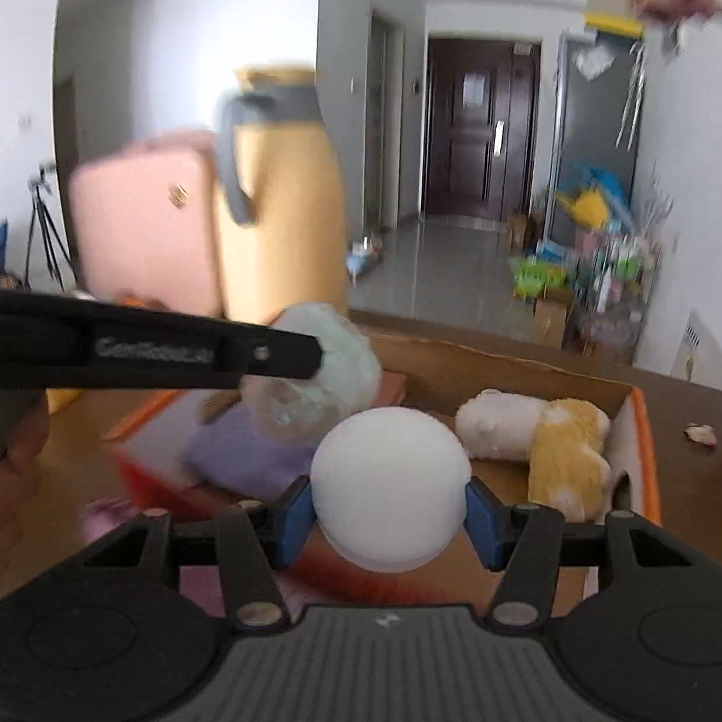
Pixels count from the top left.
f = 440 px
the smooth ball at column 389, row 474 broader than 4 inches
No

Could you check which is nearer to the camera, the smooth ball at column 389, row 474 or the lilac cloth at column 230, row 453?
The smooth ball

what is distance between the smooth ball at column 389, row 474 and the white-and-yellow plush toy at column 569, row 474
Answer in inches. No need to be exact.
8 inches

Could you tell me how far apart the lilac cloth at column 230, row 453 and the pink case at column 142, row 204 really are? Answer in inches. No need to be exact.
15 inches

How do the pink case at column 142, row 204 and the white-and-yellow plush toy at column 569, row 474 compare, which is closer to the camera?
The white-and-yellow plush toy

